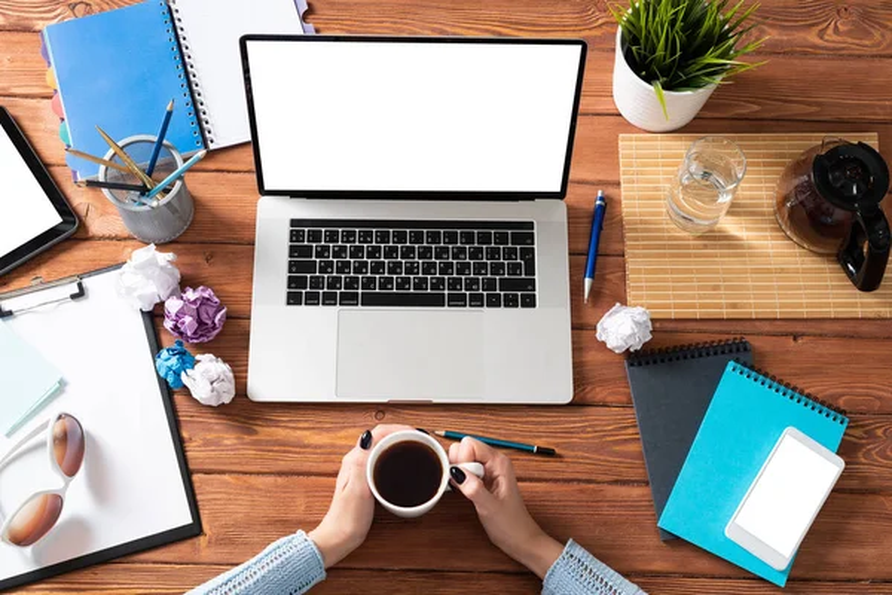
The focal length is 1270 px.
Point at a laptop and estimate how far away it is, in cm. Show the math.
Pixel: (411, 217)
Opposite edges: (408, 39), (414, 402)
Size in the image = √((414 − 408)² + (402 − 39)²) = 363 px
Real size ≈ 39.4 cm
Distance from the camera = focal length × real size ÷ size in the image = 1270 × 39.4 ÷ 363 = 137.8 cm
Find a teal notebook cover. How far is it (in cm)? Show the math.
Pixel: (739, 457)
Opposite edges: (695, 543), (781, 383)
Size in the image = √((781 − 695)² + (543 − 383)²) = 182 px
Real size ≈ 19.5 cm
Distance from the camera = focal length × real size ÷ size in the image = 1270 × 19.5 ÷ 182 = 136.1 cm
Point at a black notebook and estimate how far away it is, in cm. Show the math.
Pixel: (675, 405)
Opposite edges: (660, 537), (695, 345)
Size in the image = √((695 − 660)² + (537 − 345)²) = 195 px
Real size ≈ 21.1 cm
Distance from the camera = focal length × real size ÷ size in the image = 1270 × 21.1 ÷ 195 = 137.4 cm
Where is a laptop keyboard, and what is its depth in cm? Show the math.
Pixel: (411, 264)
Opposite edges: (289, 264), (532, 264)
Size in the image = 532 − 289 = 243 px
Real size ≈ 26.8 cm
Distance from the camera = focal length × real size ÷ size in the image = 1270 × 26.8 ÷ 243 = 140.1 cm
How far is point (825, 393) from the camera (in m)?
1.389
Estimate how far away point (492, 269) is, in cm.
140.3
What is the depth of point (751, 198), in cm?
144.9
